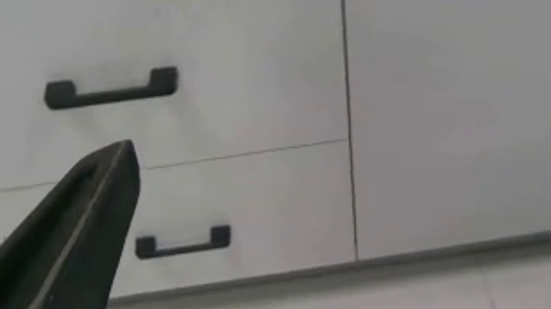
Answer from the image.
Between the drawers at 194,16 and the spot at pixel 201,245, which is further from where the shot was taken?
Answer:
That would be the spot at pixel 201,245.
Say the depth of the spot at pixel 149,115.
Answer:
The spot at pixel 149,115 sits about 0.498 m away.
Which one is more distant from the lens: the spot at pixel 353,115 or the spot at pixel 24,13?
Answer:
My answer is the spot at pixel 353,115.
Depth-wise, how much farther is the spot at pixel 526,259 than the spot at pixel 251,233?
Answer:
It's 0.150 m farther away.
